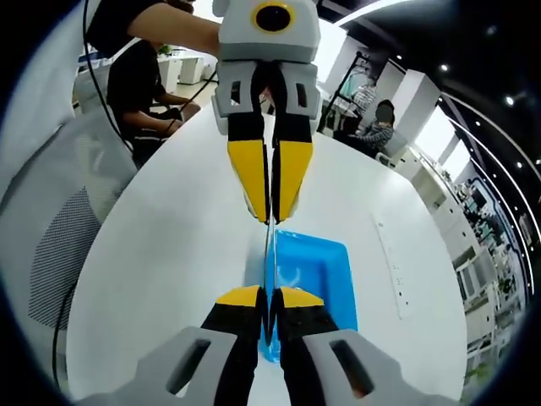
Query: Camera distance of the point at (x=232, y=84), in cm? Just the number.
Result: 10.4
Query: Let me know the depth of the point at (x=380, y=83). Answer in cm. Just the number.
Result: 294.9
Query: Compute the depth of the point at (x=346, y=161) in camera coordinates. Answer in cm. Just the number.
Result: 61.8
Query: Relative to the camera, is the point at (x=225, y=316) nearer than the point at (x=169, y=185)? (yes/no)
Result: yes
Query: Distance of the point at (x=401, y=303) from the lens, in cm? Just the number.
Result: 27.1
Query: From where this photo was taken, how far away is the point at (x=235, y=208), in cm? Just the number.
Result: 30.7
Query: Could you work out the distance between the point at (x=380, y=83) and the point at (x=225, y=316), in cm? Just the number.
Result: 497.7
